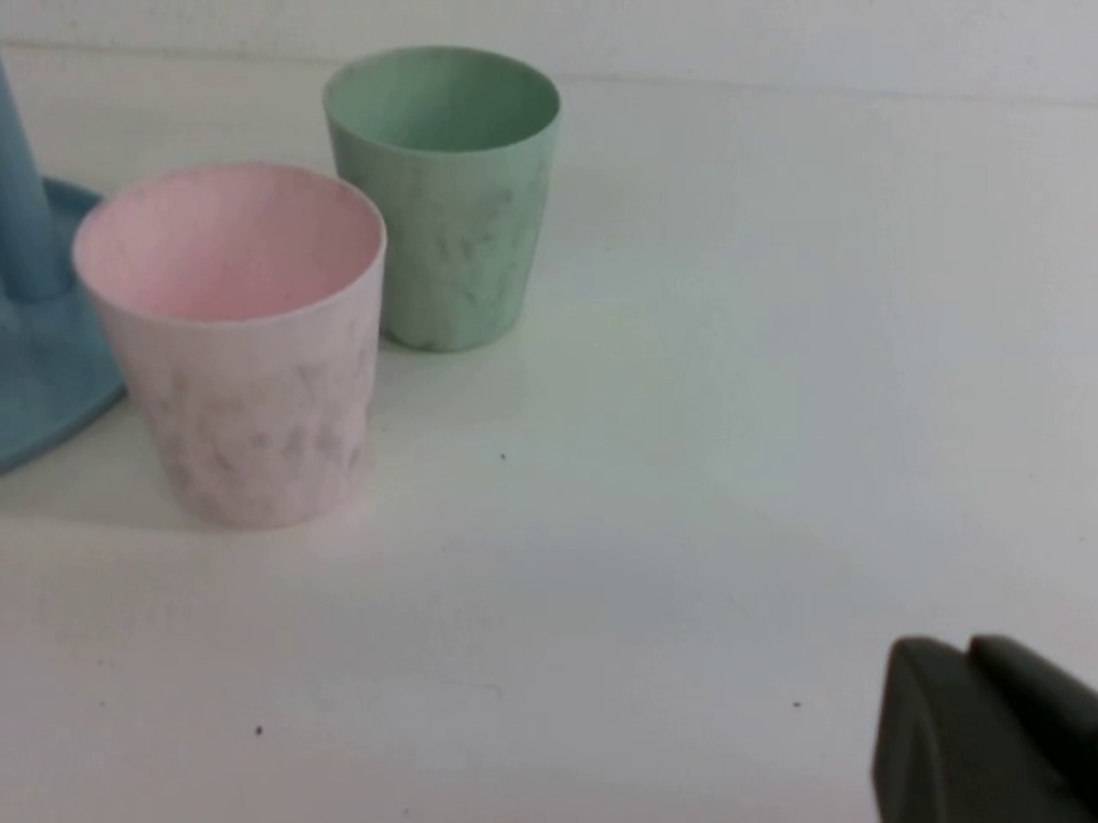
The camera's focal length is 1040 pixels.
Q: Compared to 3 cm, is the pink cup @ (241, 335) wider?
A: yes
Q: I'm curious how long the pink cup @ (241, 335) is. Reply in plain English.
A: Roughly 10.5 cm.
